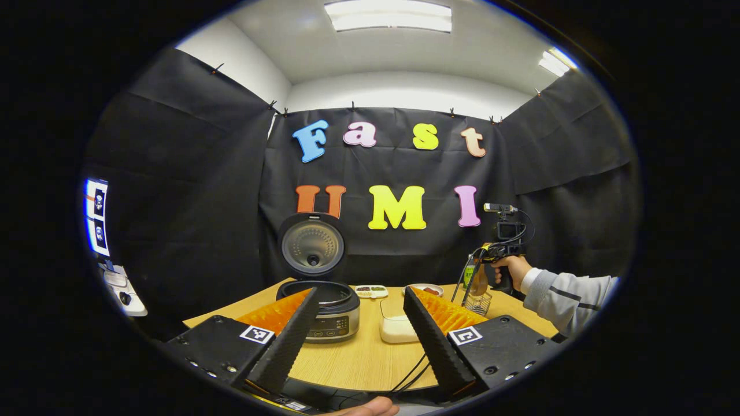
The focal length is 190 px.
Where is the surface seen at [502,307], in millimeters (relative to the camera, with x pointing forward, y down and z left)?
(478, 427, -519)

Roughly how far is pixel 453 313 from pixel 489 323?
0.031 m

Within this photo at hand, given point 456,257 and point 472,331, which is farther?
point 456,257

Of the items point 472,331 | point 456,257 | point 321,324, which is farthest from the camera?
point 456,257

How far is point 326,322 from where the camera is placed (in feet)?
1.049

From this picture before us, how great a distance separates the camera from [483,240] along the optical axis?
0.951 m

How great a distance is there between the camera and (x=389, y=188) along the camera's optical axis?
104.6 cm

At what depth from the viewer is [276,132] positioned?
3.566ft

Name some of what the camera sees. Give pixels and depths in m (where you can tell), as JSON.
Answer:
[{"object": "wire chopstick holder", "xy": [480, 303]}, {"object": "wooden table", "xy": [358, 361]}, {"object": "small divided dish", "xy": [372, 291], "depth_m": 0.779}, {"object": "white container", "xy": [396, 327], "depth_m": 0.385}, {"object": "rice cooker", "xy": [324, 309], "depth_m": 0.340}, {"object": "white plate", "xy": [425, 289]}]

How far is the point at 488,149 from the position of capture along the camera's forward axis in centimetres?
101.7

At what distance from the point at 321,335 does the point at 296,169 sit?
1032 mm

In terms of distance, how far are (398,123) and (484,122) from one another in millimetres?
708

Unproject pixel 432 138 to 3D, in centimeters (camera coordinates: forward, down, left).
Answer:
(106.9, -53.3, -41.5)

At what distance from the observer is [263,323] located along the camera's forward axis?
0.251 feet

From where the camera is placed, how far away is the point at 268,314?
90mm

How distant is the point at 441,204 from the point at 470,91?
1.660 m

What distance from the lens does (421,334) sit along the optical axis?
0.310 feet

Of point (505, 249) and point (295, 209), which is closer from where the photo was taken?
point (505, 249)
